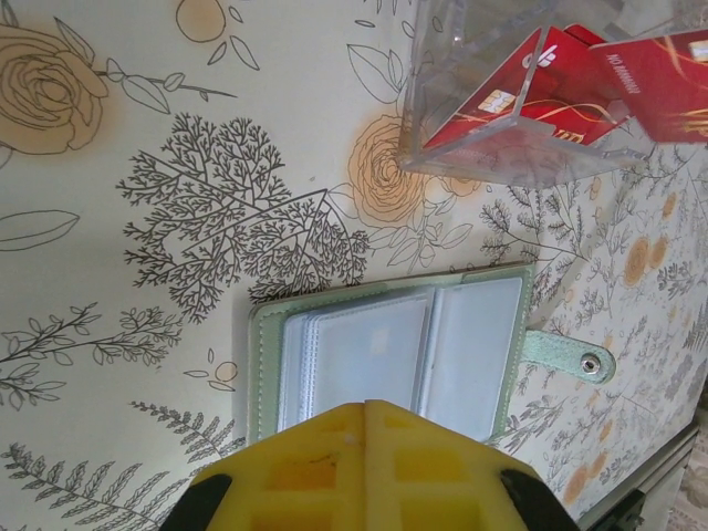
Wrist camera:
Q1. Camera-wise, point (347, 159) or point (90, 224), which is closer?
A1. point (90, 224)

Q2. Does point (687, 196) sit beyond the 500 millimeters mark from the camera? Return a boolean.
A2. false

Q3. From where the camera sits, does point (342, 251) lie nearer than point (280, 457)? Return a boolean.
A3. false

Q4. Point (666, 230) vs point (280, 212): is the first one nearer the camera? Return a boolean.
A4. false

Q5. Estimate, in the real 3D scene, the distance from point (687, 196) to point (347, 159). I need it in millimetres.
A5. 347 millimeters

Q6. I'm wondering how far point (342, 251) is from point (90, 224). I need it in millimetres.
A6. 79 millimeters

